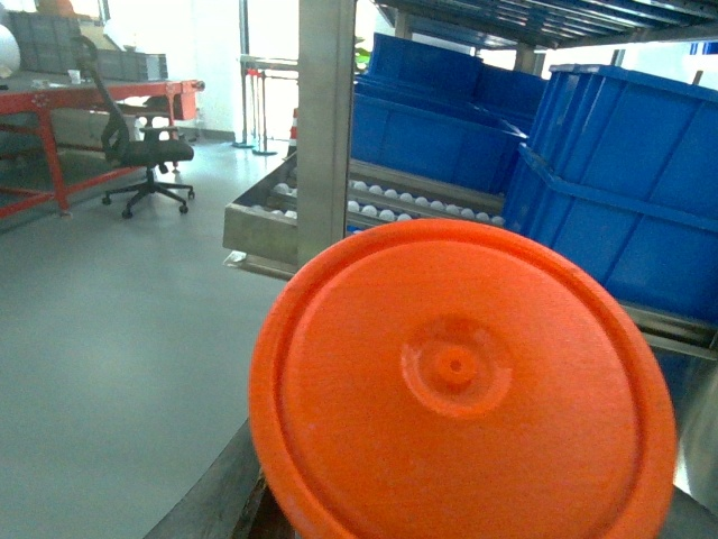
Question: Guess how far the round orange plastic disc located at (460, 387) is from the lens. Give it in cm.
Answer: 6.7

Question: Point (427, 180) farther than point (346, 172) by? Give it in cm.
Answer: 52.1

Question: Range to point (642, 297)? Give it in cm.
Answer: 72.6

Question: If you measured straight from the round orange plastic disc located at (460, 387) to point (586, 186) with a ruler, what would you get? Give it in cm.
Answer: 68.5

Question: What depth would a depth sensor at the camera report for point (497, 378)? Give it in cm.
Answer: 6.7

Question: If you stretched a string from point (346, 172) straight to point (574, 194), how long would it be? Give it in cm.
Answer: 34.3

